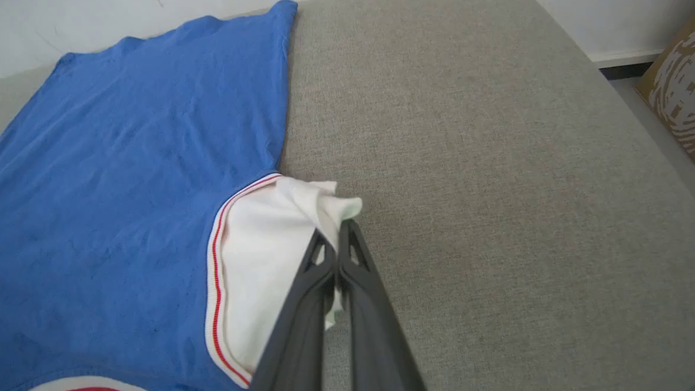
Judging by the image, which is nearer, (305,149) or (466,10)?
(305,149)

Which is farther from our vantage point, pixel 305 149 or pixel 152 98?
pixel 152 98

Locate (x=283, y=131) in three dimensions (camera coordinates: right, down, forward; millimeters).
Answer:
(-58, -58, 257)

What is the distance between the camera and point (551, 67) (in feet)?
0.914

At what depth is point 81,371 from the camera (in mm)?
169

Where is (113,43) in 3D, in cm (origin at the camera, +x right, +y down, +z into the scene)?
(-46.3, -30.0, 53.7)

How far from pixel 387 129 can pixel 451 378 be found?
0.597ft

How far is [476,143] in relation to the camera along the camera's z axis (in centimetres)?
23.7

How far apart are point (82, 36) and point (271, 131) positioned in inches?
22.62

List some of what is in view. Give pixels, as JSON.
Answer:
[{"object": "box", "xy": [681, 84]}]

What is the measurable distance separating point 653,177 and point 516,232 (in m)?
0.122

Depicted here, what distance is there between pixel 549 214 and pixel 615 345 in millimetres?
84

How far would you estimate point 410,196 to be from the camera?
0.720 ft

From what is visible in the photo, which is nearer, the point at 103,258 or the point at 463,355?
the point at 463,355

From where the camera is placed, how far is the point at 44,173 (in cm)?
26.4

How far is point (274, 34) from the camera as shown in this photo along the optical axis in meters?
0.332

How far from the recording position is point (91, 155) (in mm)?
269

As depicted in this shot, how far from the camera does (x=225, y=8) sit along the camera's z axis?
1.663ft
